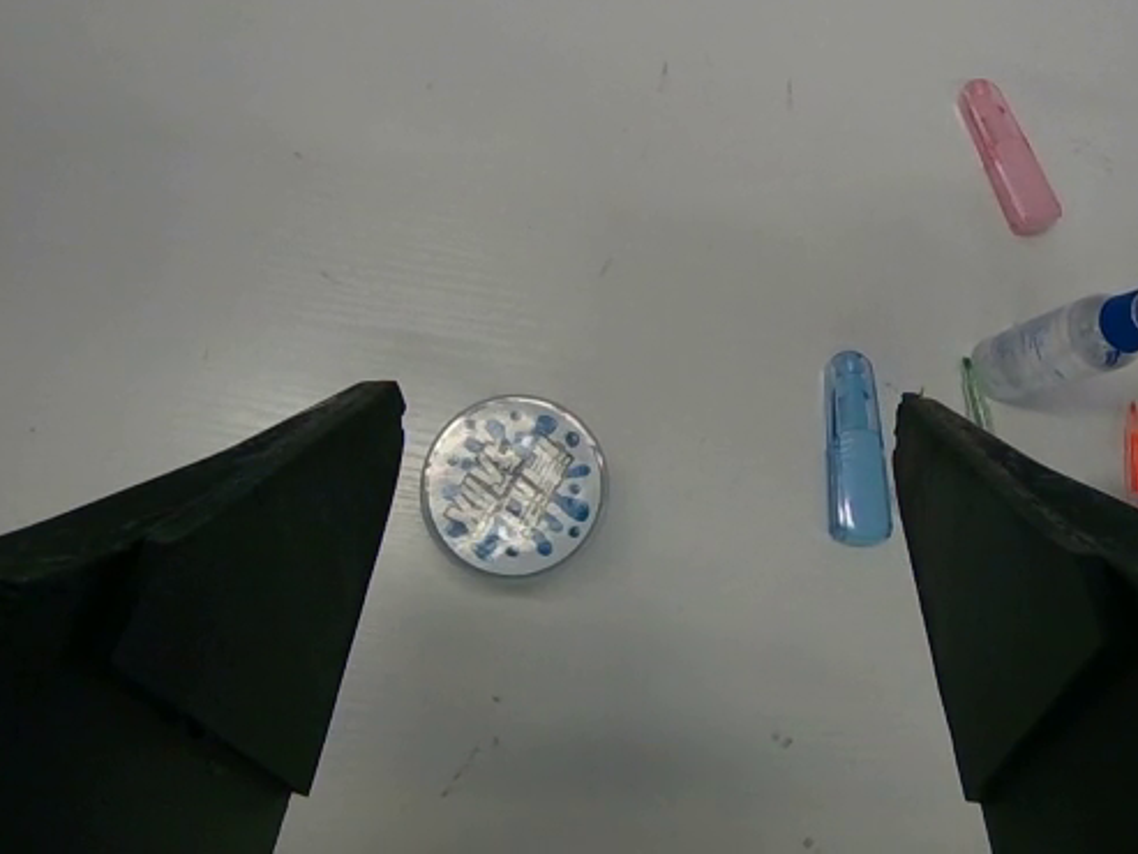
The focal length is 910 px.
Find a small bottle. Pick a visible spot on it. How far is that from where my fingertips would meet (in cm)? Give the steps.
Where the fingertips would meet: pixel (641, 409), depth ≈ 14.9 cm
Small bottle: pixel (1090, 335), depth ≈ 35.3 cm
Ahead = object depth − fingertip depth = 35.3 − 14.9 = 20.4 cm
Right of the fingertips ≈ 16.7 cm
Down from the fingertips ≈ -0.6 cm
Distance = √(ahead² + right² + down²) = √(20.4² + 16.7² + (-0.6)²) = 26.4 cm
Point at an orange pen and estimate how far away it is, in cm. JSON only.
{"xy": [1136, 462], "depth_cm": 44.0}
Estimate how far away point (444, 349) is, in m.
0.38
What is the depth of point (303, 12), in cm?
40.3
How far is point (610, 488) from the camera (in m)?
0.38
